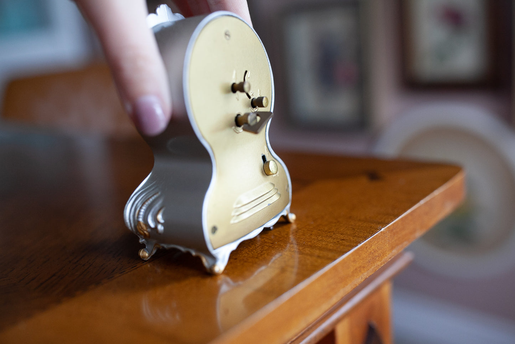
Along its longest axis, the ornate silver clock case measures 2.9 inches.
Lengthwise, the gold back panel comes in at around 2.5 inches.
